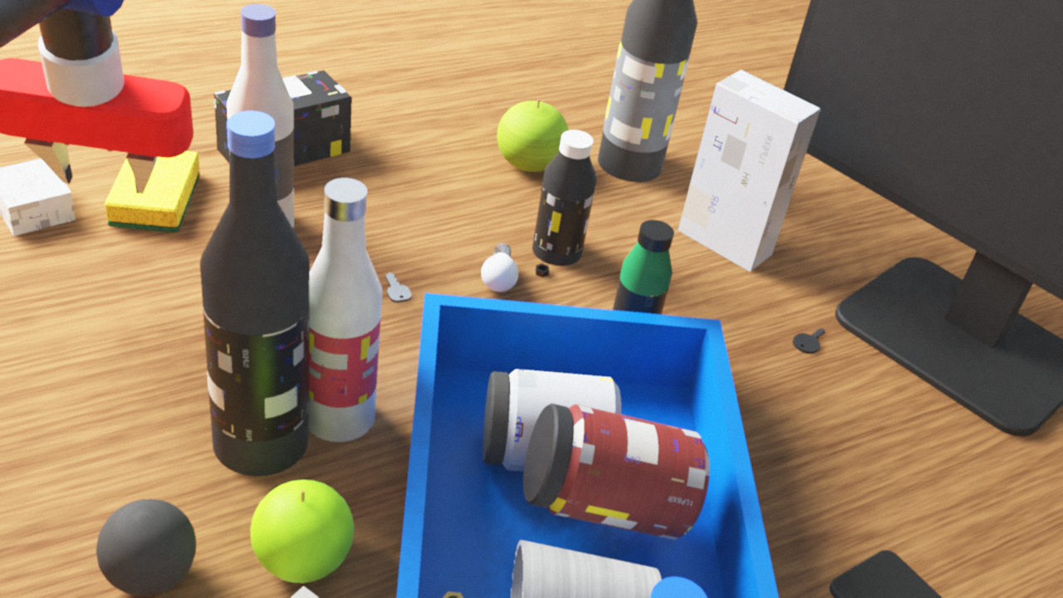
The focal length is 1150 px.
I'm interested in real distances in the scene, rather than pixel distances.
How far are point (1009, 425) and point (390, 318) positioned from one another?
1.894 ft

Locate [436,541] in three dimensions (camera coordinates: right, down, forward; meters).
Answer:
(-0.073, 0.185, 0.876)

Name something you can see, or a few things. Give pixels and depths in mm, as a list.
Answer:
- sponge (158, 196): 1119 mm
- box (747, 169): 1143 mm

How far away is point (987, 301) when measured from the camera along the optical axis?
1.118 meters

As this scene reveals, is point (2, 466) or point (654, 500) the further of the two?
point (2, 466)

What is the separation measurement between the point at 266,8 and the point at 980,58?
63.4cm

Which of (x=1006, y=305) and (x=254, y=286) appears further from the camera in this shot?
(x=1006, y=305)

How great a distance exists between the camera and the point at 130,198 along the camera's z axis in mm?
1111

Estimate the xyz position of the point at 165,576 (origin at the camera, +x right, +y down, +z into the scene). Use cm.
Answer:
(-24.9, 18.9, 78.1)

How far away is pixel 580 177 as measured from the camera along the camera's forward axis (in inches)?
43.37

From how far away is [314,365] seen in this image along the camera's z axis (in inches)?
35.32

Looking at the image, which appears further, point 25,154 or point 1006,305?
point 25,154

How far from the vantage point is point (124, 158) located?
1.208 m

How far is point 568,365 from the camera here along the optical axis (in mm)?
1025

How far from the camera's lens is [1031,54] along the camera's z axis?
3.233 feet

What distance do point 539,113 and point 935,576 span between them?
621 millimetres

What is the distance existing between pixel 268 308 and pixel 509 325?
10.06 inches

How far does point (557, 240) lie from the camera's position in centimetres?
114.3
